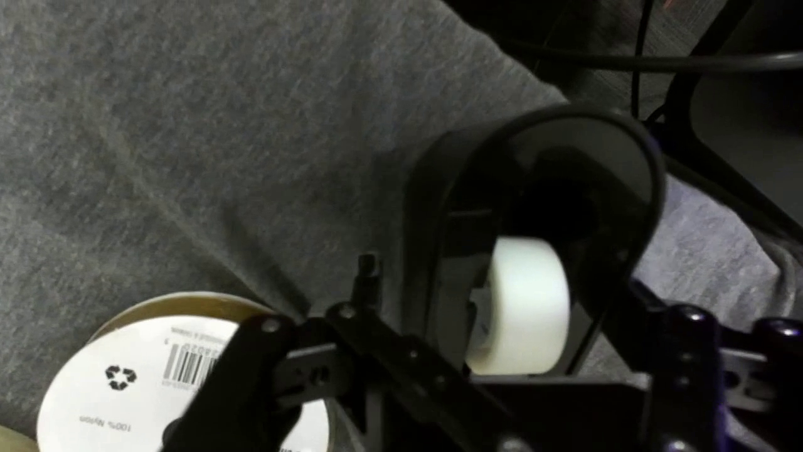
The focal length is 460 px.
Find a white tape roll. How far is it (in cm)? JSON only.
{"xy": [530, 307], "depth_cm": 13.8}
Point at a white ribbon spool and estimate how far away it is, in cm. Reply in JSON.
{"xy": [138, 376], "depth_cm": 16.0}
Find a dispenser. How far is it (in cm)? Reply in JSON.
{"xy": [433, 182], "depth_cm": 14.7}
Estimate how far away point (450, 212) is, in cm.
13.4
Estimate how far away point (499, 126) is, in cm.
12.8
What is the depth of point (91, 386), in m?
0.158
